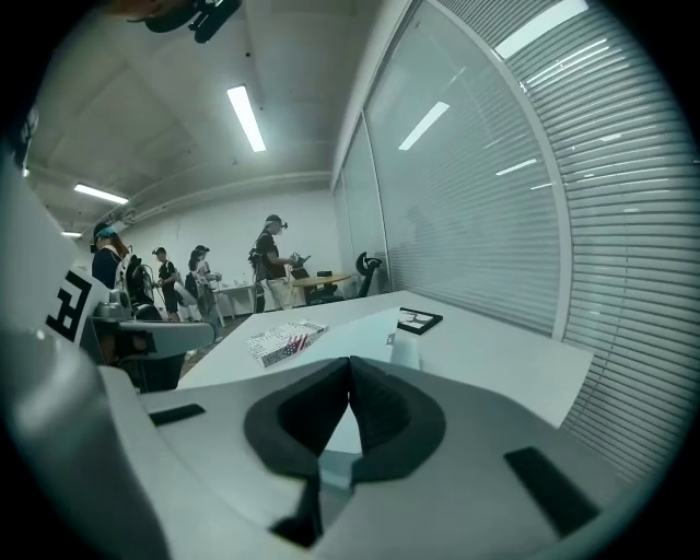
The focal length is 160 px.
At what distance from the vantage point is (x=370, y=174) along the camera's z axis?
1328 millimetres

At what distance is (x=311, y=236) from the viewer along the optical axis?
130.95 inches

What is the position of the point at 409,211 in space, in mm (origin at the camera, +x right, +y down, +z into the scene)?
(359, -388, 912)

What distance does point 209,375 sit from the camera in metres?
0.335

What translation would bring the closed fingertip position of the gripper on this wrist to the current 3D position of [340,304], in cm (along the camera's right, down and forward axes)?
(-4.3, 10.9, 85.1)

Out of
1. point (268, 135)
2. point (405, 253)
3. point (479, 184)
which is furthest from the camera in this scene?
point (268, 135)

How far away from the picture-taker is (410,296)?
921mm

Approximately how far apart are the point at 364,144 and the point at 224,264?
3.582 metres

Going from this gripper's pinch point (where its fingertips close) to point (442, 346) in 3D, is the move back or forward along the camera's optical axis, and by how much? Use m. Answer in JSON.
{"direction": "forward", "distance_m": 0.294}

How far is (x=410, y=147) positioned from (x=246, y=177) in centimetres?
350.6

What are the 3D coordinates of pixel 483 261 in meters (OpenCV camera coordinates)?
(0.494, -0.055, 0.507)

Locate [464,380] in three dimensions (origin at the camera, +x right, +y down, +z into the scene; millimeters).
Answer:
(231, 207, 260)

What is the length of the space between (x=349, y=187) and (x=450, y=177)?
1683 mm

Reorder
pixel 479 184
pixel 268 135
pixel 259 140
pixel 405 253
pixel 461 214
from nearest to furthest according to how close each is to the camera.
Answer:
1. pixel 479 184
2. pixel 461 214
3. pixel 405 253
4. pixel 259 140
5. pixel 268 135

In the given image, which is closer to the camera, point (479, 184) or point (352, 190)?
point (479, 184)

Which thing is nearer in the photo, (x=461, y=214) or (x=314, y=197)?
(x=461, y=214)

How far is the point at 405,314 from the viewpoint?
64.6cm

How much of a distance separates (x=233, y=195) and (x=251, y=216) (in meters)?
0.714

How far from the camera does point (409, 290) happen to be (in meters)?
1.052

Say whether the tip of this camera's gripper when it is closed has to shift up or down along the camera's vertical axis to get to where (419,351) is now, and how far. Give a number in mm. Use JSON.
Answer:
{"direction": "down", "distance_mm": 146}

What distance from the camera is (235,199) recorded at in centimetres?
308.5

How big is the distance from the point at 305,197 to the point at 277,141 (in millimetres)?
1248

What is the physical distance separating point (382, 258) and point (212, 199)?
4.145 m

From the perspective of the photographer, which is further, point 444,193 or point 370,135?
point 370,135

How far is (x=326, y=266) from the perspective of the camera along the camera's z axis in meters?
3.394

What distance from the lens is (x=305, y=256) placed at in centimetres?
334.0

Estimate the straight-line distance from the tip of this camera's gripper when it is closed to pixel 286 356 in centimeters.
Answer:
42.0
